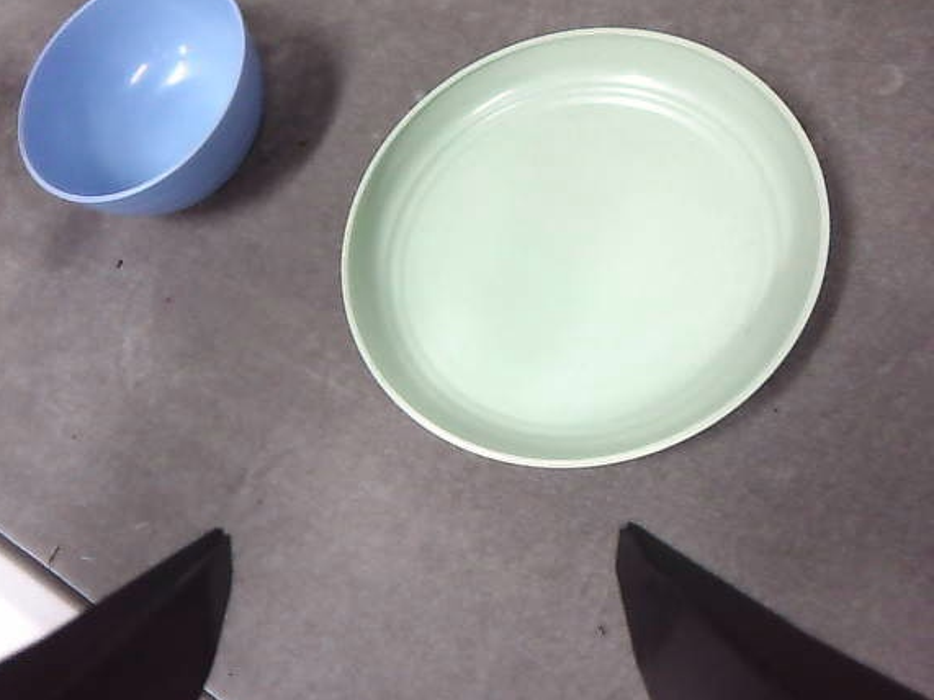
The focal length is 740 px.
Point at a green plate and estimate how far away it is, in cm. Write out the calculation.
Pixel: (589, 241)
Endpoints: (342, 247), (828, 247)
Apparent size = 828 - 342 = 486 px
Real size ≈ 19.9 cm
Depth = focal length × real size / apparent size = 740 × 19.9 / 486 = 30.3 cm
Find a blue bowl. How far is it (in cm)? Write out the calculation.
Pixel: (138, 94)
Endpoints: (22, 99), (260, 99)
Apparent size = 260 - 22 = 238 px
Real size ≈ 13.1 cm
Depth = focal length × real size / apparent size = 740 × 13.1 / 238 = 40.7 cm
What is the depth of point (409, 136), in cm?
35.6
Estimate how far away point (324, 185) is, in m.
0.39
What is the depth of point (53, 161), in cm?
38.7
